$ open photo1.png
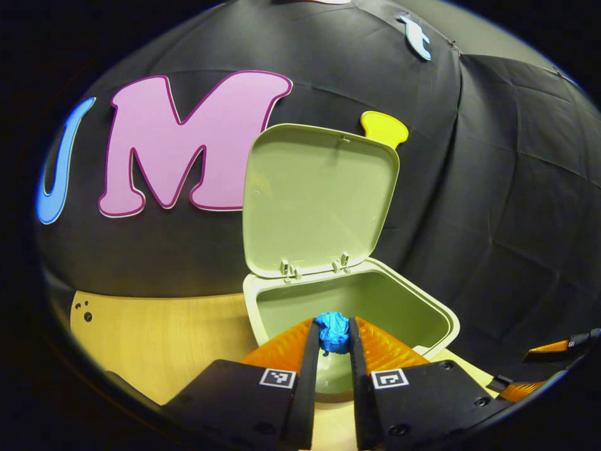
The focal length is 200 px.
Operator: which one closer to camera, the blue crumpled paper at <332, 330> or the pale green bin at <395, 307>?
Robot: the blue crumpled paper
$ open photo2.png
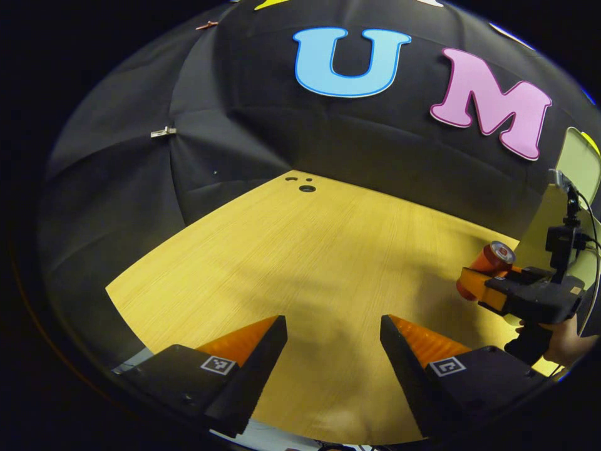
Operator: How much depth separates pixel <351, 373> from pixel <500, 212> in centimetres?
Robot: 20.4 cm
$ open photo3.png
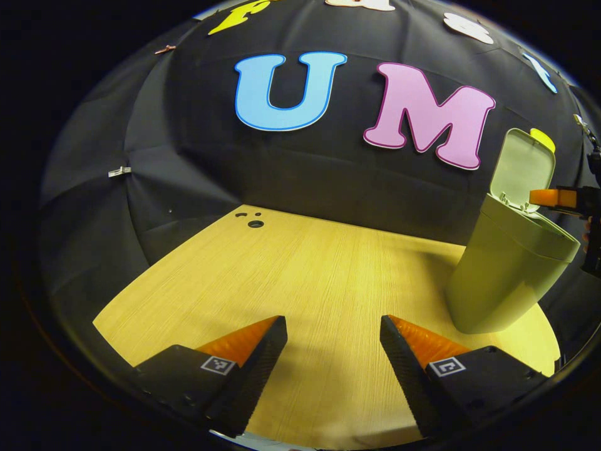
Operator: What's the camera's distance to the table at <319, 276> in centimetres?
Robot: 46.2 cm
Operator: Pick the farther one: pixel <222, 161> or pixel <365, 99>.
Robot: pixel <222, 161>
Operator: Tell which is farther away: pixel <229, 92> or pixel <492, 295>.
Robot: pixel <229, 92>
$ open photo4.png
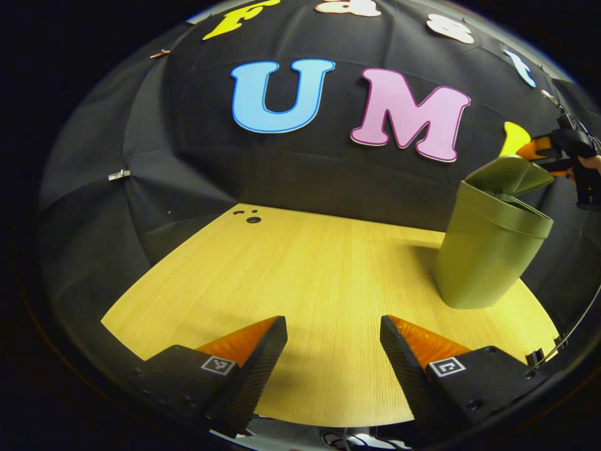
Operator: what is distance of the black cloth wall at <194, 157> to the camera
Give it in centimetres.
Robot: 66.3 cm
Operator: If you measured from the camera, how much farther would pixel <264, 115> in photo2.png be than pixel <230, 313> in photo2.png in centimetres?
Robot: 30.4 cm
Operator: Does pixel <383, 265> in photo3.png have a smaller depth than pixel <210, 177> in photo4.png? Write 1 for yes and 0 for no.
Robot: 1
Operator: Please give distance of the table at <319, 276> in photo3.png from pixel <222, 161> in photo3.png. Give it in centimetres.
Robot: 53.2 cm
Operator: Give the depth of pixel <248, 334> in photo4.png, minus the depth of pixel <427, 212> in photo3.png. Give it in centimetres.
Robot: -42.8 cm
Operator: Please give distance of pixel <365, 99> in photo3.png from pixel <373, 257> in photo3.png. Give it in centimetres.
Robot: 50.4 cm
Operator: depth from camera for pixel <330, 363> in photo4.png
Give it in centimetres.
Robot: 25.0 cm
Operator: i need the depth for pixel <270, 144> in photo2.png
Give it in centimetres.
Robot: 66.8 cm
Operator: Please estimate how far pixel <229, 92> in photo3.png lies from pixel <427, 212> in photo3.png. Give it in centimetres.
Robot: 75.8 cm
